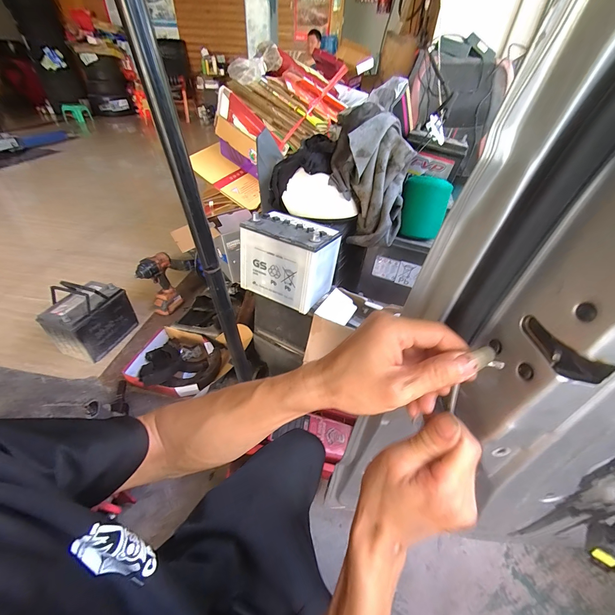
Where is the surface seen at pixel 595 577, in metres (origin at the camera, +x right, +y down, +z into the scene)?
(0.748, 0.699, 0.749)

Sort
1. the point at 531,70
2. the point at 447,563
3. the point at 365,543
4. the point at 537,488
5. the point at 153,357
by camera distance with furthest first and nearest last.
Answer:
the point at 153,357
the point at 447,563
the point at 537,488
the point at 365,543
the point at 531,70

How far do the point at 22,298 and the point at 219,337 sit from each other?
102.1cm

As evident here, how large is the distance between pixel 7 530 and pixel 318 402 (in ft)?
0.709

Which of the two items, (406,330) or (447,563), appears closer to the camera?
(406,330)

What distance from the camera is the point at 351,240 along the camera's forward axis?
0.822 meters

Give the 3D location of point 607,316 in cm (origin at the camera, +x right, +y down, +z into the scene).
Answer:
(16.8, 0.5, 16.2)

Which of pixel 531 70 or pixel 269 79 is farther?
pixel 269 79

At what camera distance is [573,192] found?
175 mm

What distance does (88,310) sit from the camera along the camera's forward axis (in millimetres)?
1021

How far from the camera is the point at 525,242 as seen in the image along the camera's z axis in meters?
0.200

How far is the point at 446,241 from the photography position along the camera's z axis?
0.799 feet

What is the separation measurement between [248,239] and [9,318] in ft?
4.123

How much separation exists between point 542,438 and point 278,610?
508 mm

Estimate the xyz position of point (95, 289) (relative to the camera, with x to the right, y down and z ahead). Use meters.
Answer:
(-0.780, -0.065, 1.064)

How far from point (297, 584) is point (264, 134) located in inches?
41.25

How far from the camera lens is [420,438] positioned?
0.233 m

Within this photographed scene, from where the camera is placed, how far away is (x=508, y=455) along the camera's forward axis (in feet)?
0.843

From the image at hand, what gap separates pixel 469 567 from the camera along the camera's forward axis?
0.711 metres

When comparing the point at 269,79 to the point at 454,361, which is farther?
the point at 269,79

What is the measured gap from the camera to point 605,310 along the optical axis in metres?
0.163

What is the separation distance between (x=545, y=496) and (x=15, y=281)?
6.576 feet

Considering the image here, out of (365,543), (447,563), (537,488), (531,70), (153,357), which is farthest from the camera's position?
(153,357)
